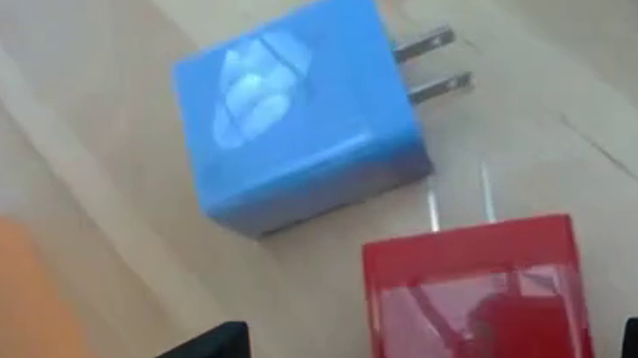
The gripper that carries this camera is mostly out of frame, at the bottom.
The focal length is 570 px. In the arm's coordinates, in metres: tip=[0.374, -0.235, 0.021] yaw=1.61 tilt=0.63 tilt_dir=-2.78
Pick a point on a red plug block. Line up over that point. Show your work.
Red plug block: pixel (489, 357)
Where the gripper would land: (447, 349)
Gap right in the picture ≈ 0.008 m
Gap up in the picture ≈ -0.001 m
Picture right, in the arm's axes = (cos(yaw), sin(yaw)) = (cos(1.61), sin(1.61)) = (-0.039, 0.999)
Picture up, in the arm's axes = (-sin(yaw), cos(yaw)) = (-0.999, -0.039)
Move = gap right * picture right + gap up * picture up = 0.008 * (-0.039, 0.999) + (-0.001) * (-0.999, -0.039) = (0.001, 0.008) m
New position = tip + move = (0.374, -0.235) + (0.001, 0.008) = (0.375, -0.227) m
Length of the move = sqrt(0.001^2 + 0.008^2) = 0.008 m
Lined up before the move (within 0.02 m)? 0.008 < 0.02, so yes
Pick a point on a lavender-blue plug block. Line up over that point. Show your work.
Lavender-blue plug block: pixel (299, 105)
Where the gripper would land: (447, 349)
Gap right in the picture ≈ -0.034 m
Gap up in the picture ≈ 0.057 m
Picture right, in the arm's axes = (cos(yaw), sin(yaw)) = (cos(1.61), sin(1.61)) = (-0.039, 0.999)
Picture up, in the arm's axes = (-sin(yaw), cos(yaw)) = (-0.999, -0.039)
Move = gap right * picture right + gap up * picture up = -0.034 * (-0.039, 0.999) + 0.057 * (-0.999, -0.039) = (-0.056, -0.036) m
New position = tip + move = (0.374, -0.235) + (-0.056, -0.036) = (0.318, -0.271) m
Length of the move = sqrt((-0.056)^2 + (-0.036)^2) = 0.067 m
Lined up before the move (within 0.02 m)? 0.067 >= 0.02, so no
